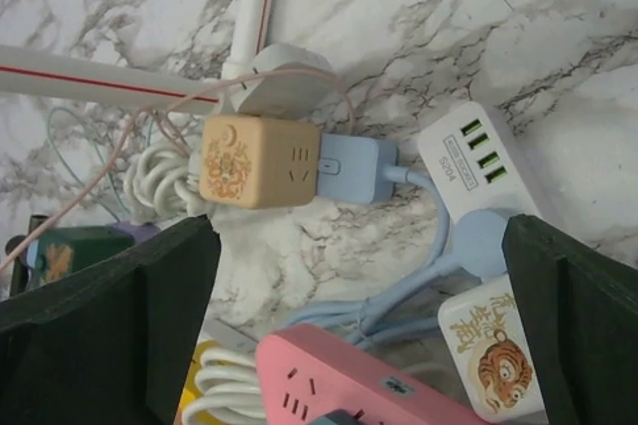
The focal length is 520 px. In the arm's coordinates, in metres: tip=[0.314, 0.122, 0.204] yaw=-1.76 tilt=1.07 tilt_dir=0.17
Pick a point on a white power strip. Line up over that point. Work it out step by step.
White power strip: pixel (478, 166)
Where the gripper would land: (542, 215)
Gap right in the image ≈ -0.027 m
Gap up in the image ≈ 0.028 m
Image right, in the arm's axes = (cos(yaw), sin(yaw)) = (cos(-1.76), sin(-1.76)) = (-0.188, -0.982)
Image up, in the arm's axes = (-sin(yaw), cos(yaw)) = (0.982, -0.188)
Move = gap right × image right + gap up × image up = -0.027 × (-0.188, -0.982) + 0.028 × (0.982, -0.188) = (0.033, 0.021) m
Goal = tip + move = (0.314, 0.122) + (0.033, 0.021) = (0.347, 0.143) m
Distance to move = √(0.033² + 0.021²) = 0.039 m
Lined up before moving (within 0.02 m)? 0.039 ≥ 0.02, so no
